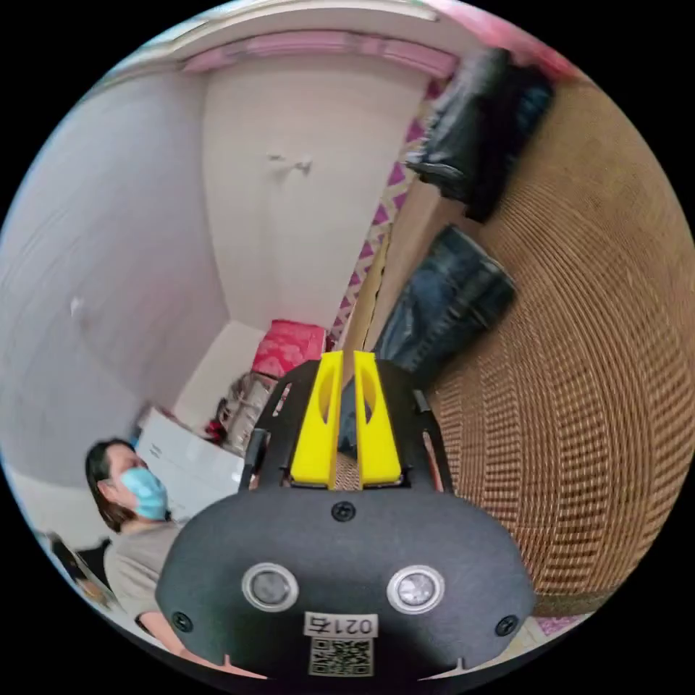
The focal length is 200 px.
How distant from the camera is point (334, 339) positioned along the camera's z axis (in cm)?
293.3
